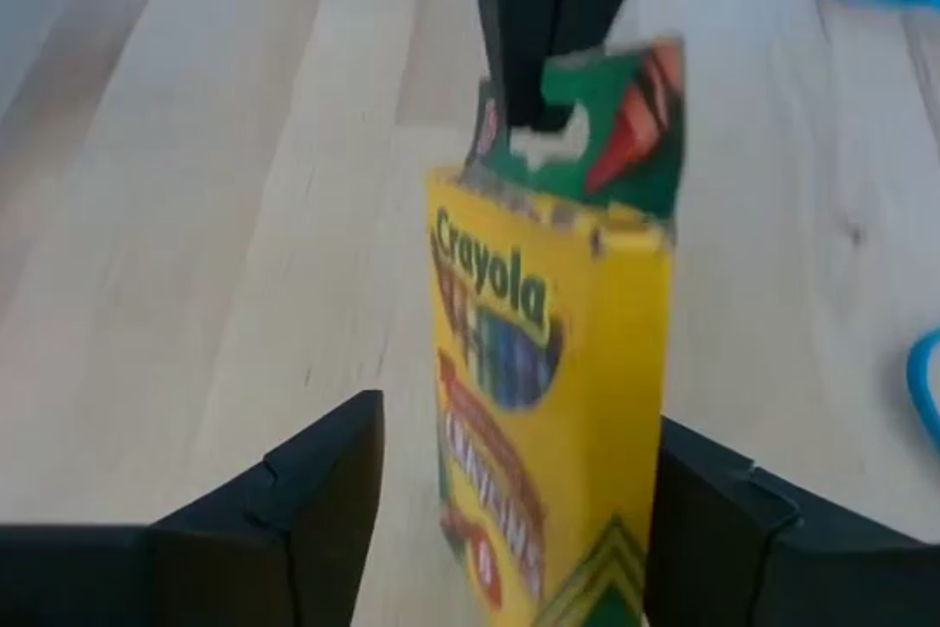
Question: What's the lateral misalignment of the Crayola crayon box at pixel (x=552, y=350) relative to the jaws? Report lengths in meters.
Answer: Right by 0.005m.

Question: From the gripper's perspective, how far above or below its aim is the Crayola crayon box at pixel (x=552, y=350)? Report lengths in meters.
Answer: Up by 0.027m.

